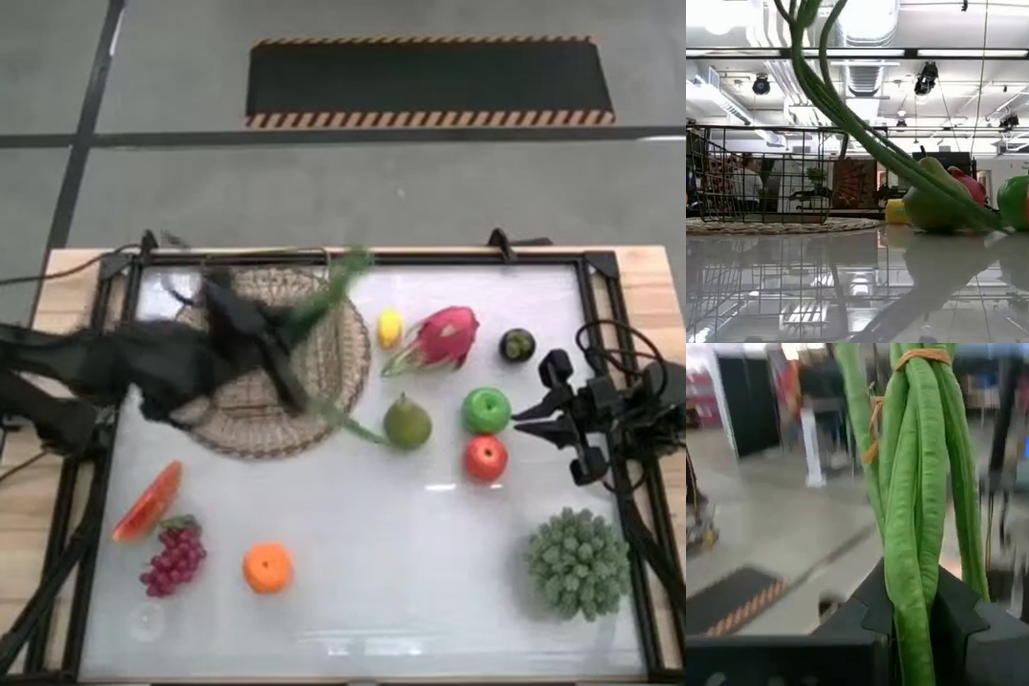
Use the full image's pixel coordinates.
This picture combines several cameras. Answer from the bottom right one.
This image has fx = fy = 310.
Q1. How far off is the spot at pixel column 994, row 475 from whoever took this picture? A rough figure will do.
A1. about 1.1 meters

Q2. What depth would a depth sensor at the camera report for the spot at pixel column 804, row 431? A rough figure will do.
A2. about 3.9 meters

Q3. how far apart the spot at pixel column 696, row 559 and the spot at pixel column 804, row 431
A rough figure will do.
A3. about 2.0 meters

